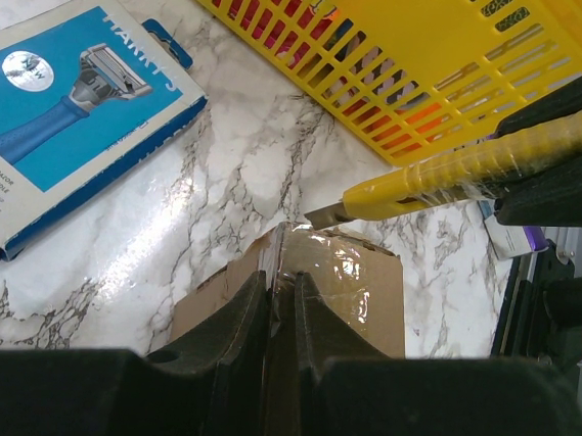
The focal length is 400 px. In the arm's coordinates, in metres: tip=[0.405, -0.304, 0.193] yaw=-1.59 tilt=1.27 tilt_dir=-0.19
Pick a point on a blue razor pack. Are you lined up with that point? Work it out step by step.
Blue razor pack: at (80, 89)
Spot straight below the gripper: (280, 281)
Offset right in the picture ~ -0.090 m
Offset up in the picture ~ 0.160 m
Picture right, in the arm's axes = (cos(yaw), sin(yaw)) = (cos(-1.59), sin(-1.59)) = (-0.019, -1.000)
Picture up, in the arm's axes = (-sin(yaw), cos(yaw)) = (1.000, -0.019)
Move = offset right * picture right + offset up * picture up = -0.090 * (-0.019, -1.000) + 0.160 * (1.000, -0.019) = (0.162, 0.087) m
New position = tip + move = (0.405, -0.304) + (0.162, 0.087) = (0.567, -0.217) m
Distance to move = sqrt(0.162**2 + 0.087**2) = 0.184 m
Lined up (within 0.02 m)? 0.184 >= 0.02, so no
